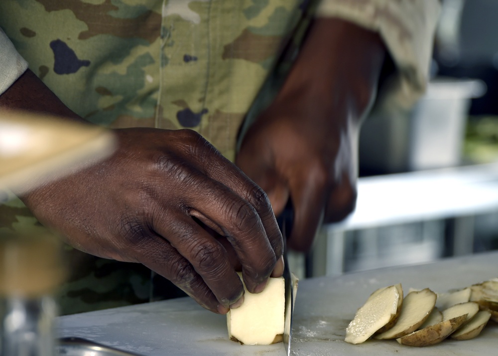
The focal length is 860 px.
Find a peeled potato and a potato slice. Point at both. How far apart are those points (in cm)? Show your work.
Peeled potato: pixel (259, 315), depth ~ 59.9 cm
Potato slice: pixel (433, 333), depth ~ 58.5 cm
Offset in the image plane ~ 11.9 cm
Depth offset = 59.9 - 58.5 = 1.4 cm
Straight-line distance = sqrt(offset in the image plane**2 + depth offset**2) = sqrt(11.9**2 + 1.4**2) = 12.0 cm
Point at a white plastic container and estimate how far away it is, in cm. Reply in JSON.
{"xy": [421, 130], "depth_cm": 134.6}
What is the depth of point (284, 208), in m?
0.673
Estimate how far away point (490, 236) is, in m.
1.532
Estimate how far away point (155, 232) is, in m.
0.551
